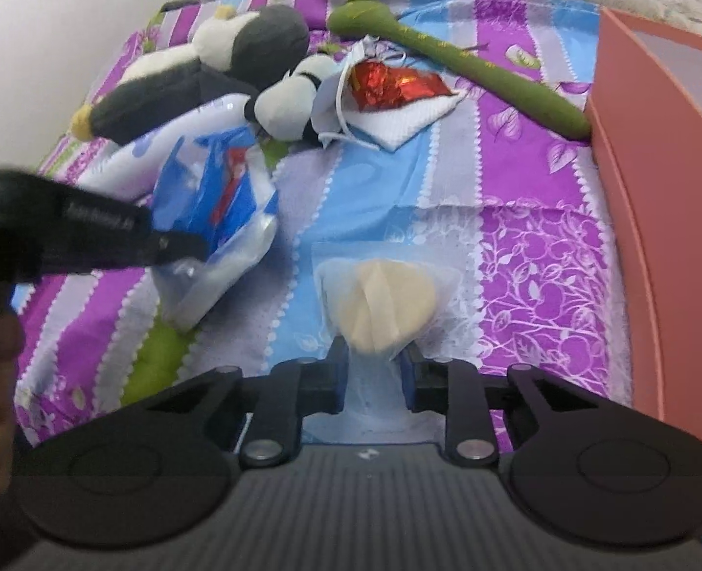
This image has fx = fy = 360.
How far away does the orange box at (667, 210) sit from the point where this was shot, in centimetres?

11.8 centimetres

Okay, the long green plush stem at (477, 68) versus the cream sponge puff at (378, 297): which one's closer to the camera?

the cream sponge puff

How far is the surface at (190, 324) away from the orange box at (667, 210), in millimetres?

265 millimetres

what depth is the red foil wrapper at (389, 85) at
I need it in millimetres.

294 millimetres

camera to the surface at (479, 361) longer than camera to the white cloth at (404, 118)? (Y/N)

N

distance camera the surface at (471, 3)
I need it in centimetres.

39.0 centimetres

